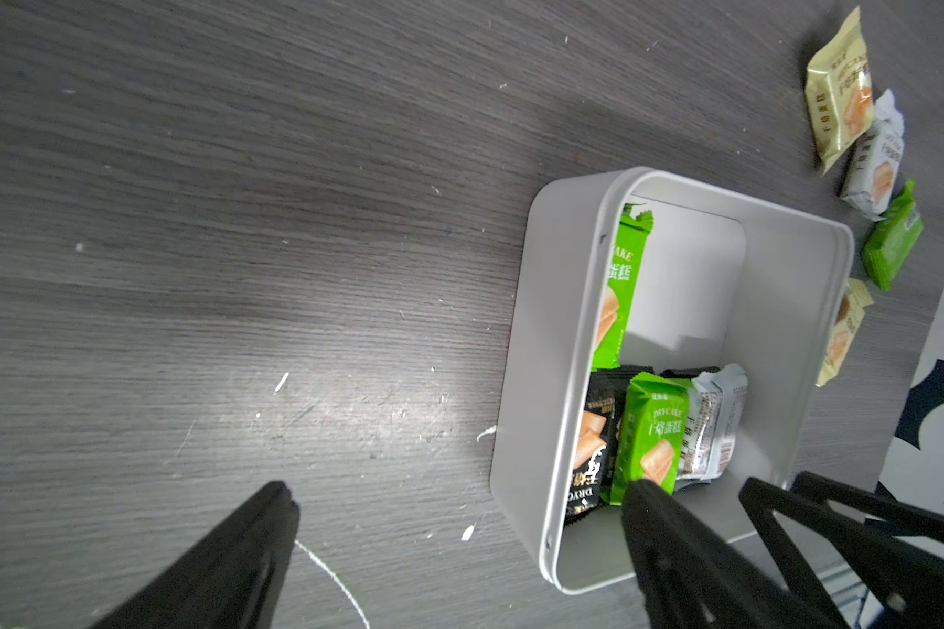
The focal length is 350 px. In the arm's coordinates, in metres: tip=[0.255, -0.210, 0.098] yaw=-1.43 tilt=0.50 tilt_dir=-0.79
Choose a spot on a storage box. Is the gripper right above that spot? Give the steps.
Storage box: at (745, 263)
Where the gripper would land: (377, 388)
Offset right in the image ~ 0.262 m
Offset up in the image ~ 0.049 m
Image right, in the arm's axes = (cos(yaw), sin(yaw)) = (cos(-1.43), sin(-1.43)) = (0.140, -0.990)
Image up, in the arm's axes = (-sin(yaw), cos(yaw)) = (0.990, 0.140)
Move = offset right * image right + offset up * image up = 0.262 * (0.140, -0.990) + 0.049 * (0.990, 0.140) = (0.085, -0.253) m
Goal = tip + move = (0.255, -0.210) + (0.085, -0.253) = (0.340, -0.463) m
Length of the move = sqrt(0.085**2 + (-0.253)**2) = 0.267 m
Lined up (within 0.02 m)? 0.267 >= 0.02, so no
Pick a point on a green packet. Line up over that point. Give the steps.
Green packet: at (654, 420)
Where the gripper would land: (377, 388)
Offset right in the image ~ 0.149 m
Offset up in the image ~ -0.030 m
Image right, in the arm's axes = (cos(yaw), sin(yaw)) = (cos(-1.43), sin(-1.43)) = (0.140, -0.990)
Image up, in the arm's axes = (-sin(yaw), cos(yaw)) = (0.990, 0.140)
Move = offset right * image right + offset up * image up = 0.149 * (0.140, -0.990) + (-0.030) * (0.990, 0.140) = (-0.009, -0.152) m
Goal = tip + move = (0.255, -0.210) + (-0.009, -0.152) = (0.246, -0.362) m
Length of the move = sqrt((-0.009)**2 + (-0.152)**2) = 0.152 m
Lined up already (within 0.02 m)? 0.152 >= 0.02, so no
